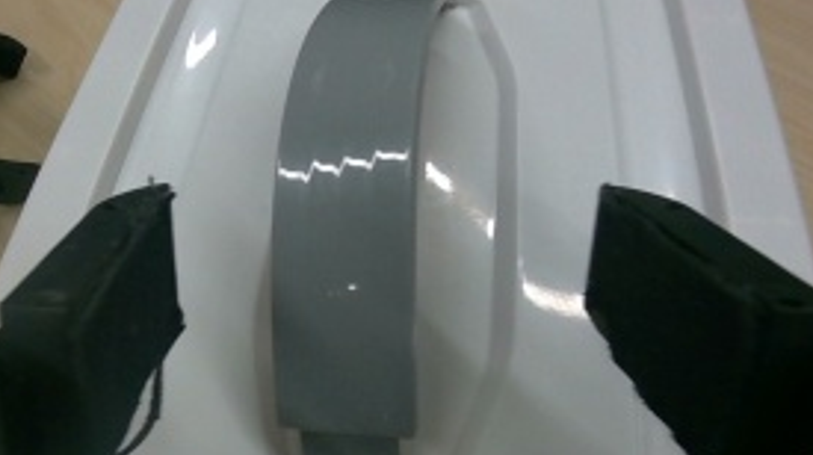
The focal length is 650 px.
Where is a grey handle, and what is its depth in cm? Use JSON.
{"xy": [362, 228], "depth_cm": 10.8}
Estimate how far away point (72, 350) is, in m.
0.064
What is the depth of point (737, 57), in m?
0.158
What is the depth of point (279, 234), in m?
0.112
